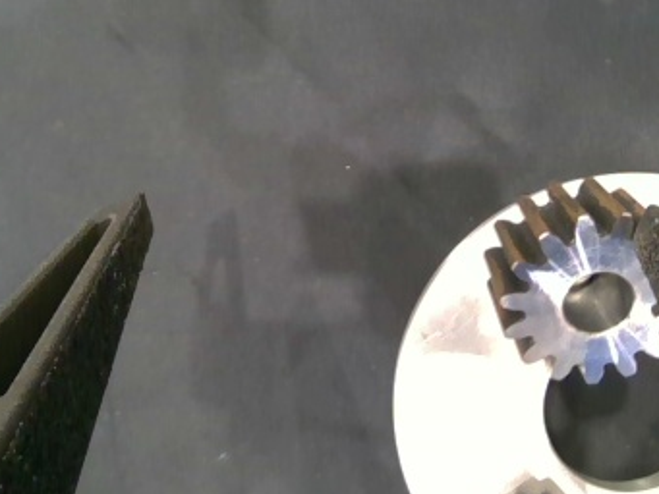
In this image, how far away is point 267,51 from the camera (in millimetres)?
188

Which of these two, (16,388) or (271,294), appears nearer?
(16,388)

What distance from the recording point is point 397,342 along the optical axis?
0.624ft

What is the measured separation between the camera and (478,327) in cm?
18.3

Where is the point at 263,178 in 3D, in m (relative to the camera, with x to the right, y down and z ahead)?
(-0.020, -0.021, 0.190)

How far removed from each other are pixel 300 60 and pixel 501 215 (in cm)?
7.5

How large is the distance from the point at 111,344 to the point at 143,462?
0.351 feet

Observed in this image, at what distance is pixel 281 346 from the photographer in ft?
0.631

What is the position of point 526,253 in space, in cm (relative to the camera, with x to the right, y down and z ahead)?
(4.4, 0.1, 13.8)

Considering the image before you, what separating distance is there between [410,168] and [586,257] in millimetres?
68

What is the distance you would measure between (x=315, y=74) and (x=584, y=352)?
108 millimetres

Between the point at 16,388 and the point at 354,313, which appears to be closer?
the point at 16,388

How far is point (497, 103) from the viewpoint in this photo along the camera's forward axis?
18.6 centimetres

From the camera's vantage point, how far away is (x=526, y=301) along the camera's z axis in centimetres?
13.7

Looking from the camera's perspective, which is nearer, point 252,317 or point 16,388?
point 16,388

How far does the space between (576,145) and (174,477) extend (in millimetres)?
160

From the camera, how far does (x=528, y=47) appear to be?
0.184 m

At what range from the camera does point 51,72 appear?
0.191 meters

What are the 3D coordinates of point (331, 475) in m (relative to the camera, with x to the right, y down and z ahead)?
(0.001, 0.071, 0.194)

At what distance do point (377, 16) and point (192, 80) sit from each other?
0.193 feet

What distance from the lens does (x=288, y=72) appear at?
0.188m
